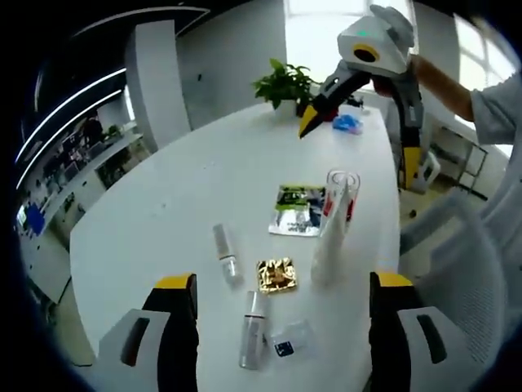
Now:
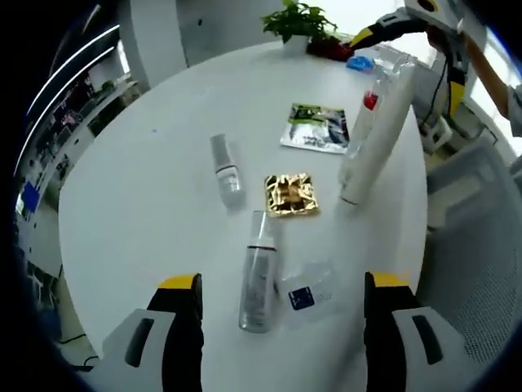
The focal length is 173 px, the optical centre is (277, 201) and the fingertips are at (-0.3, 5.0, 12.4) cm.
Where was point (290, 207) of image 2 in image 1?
[276, 286]
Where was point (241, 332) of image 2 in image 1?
[240, 370]
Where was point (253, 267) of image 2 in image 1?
[249, 329]
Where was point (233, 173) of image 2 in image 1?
[232, 261]
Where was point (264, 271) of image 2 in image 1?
[256, 331]
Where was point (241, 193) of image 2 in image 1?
[238, 276]
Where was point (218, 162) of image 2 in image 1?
[220, 251]
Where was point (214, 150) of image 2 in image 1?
[216, 239]
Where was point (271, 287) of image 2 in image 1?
[260, 342]
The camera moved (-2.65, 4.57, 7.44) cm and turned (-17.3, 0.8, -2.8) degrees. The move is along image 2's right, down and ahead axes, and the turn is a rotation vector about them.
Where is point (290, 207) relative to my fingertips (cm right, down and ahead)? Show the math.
Match in image 1: (276, 286)
Lens distortion: too large to triangulate
Depth by eye ≈ 20.8 cm
Right of the camera = (x - centre x) · depth / focal length = (290 - 277) · 20.8 / 173 = 1.6 cm
Down from the camera = (y - centre y) · depth / focal length = (207 - 201) · 20.8 / 173 = 0.7 cm
From the fingertips = (right, down, depth) - fingertips = (1.6, 0.7, 20.8) - (-0.3, 5.0, 12.4) = (1.9, -4.3, 8.4) cm
Would closing now pinch that exact spot? no
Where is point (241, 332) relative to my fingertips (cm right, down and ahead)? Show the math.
Match in image 1: (240, 370)
Lens distortion: too large to triangulate
Depth by eye ≈ 13.7 cm
Right of the camera ≈ -3.8 cm
Down from the camera ≈ 13.4 cm
From the fingertips = (right, down, depth) - fingertips = (-3.8, 13.4, 13.7) - (-0.3, 5.0, 12.4) = (-3.5, 8.4, 1.3) cm
Would closing now pinch that exact spot? no
